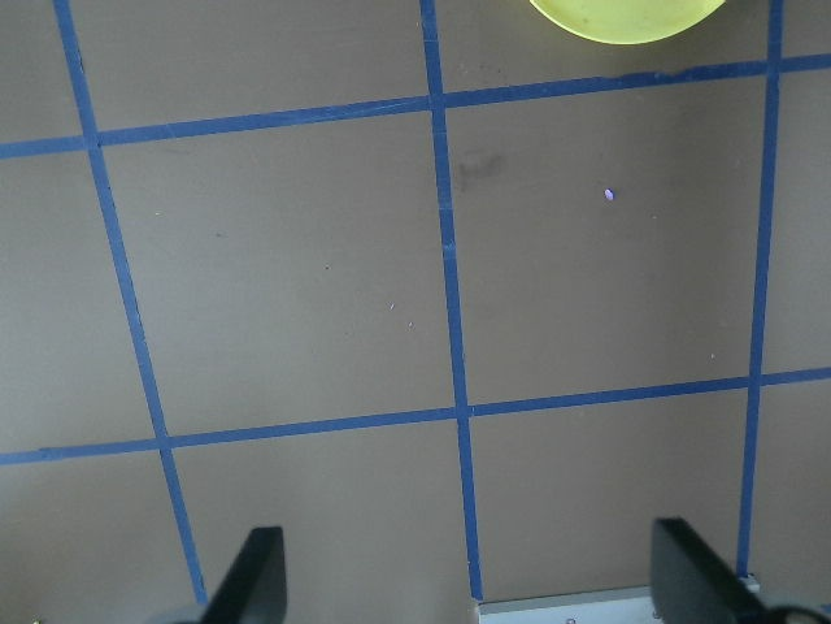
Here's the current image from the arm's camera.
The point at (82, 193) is 0 mm above the table.
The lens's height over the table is 441 mm.
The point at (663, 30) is 17 mm above the table.
